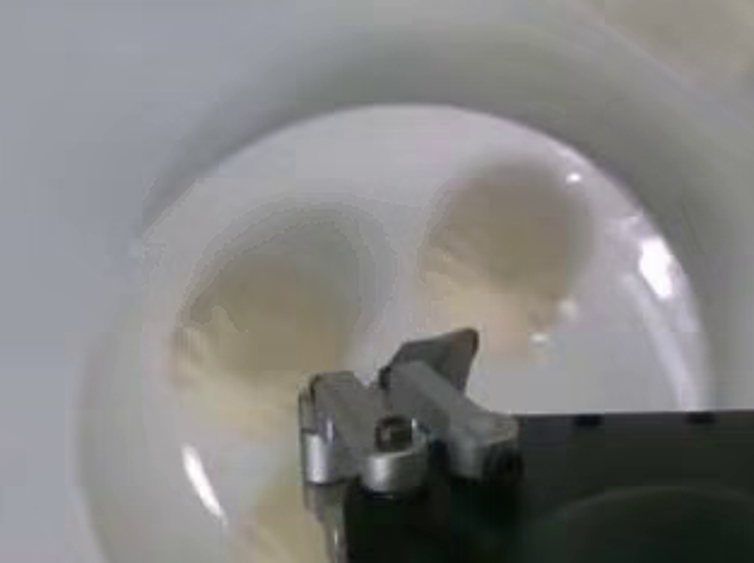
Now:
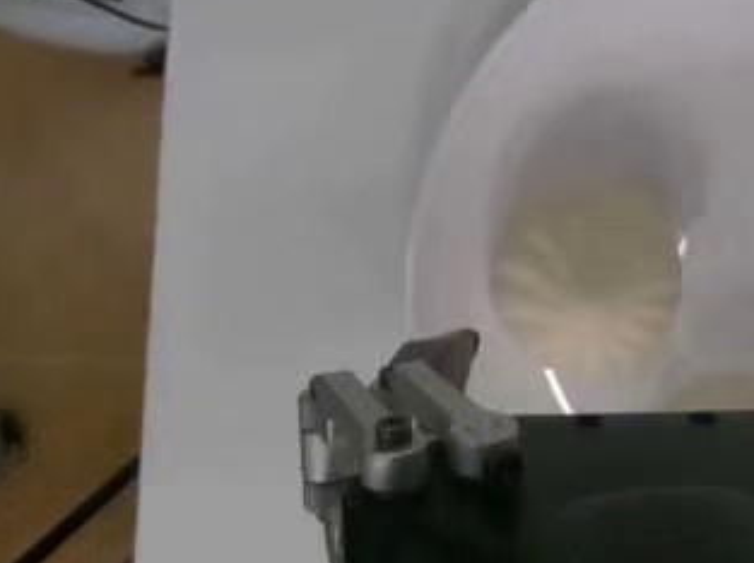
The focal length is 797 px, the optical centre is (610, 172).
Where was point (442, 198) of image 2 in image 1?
[153, 260]
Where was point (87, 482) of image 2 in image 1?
out of view
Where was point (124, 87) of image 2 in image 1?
out of view
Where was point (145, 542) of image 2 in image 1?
out of view
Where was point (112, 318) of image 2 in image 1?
out of view
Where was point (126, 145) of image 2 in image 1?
out of view
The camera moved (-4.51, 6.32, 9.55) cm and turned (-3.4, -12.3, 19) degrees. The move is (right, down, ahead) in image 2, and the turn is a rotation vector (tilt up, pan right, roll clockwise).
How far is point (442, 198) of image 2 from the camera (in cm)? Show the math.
In image 1: (153, 260)
Lens distortion: small
Without the rotation = (153, 260) rotated by (3.4, 12.3, -19) degrees = (398, 311)
Parallax in y = 311 - 198 = 113 px
Pixels from centre = 311 - 172 = 139 px
Depth = (focal length · move down - pixels from centre · move ahead) / parallax = (797 · 6.32 - 139 · 9.55) / 113 = (5037.04 - 1327.45) / 113 = 3709.59 / 113 = 32.8 cm
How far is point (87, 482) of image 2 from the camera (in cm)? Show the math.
In image 1: out of view, so can't triangulate
Depth by eye ≈ 110.7 cm
